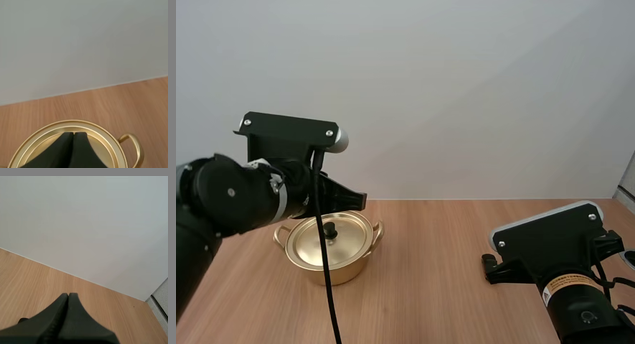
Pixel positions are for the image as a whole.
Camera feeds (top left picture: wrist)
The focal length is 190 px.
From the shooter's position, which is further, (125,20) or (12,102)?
(12,102)

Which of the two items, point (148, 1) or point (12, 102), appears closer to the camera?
point (148, 1)

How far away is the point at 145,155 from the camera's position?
13.12 inches

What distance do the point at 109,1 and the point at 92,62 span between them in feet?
0.427

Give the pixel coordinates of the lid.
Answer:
[104,143]

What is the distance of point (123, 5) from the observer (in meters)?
0.330

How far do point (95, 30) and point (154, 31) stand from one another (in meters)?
0.120

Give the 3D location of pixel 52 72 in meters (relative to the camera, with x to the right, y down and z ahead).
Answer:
(-0.066, -0.025, 0.412)

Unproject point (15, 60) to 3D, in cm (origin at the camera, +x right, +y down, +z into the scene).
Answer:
(-13.2, -4.5, 37.7)

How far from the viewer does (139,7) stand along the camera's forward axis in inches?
13.28

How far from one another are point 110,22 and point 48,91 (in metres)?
0.209

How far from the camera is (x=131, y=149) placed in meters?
0.344

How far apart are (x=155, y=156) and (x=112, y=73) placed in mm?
200

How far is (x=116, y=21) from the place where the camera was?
0.350 meters

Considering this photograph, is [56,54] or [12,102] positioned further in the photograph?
[12,102]

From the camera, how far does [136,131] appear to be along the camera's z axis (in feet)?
1.214

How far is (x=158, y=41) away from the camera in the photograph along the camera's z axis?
396 millimetres

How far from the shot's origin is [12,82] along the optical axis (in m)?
0.415
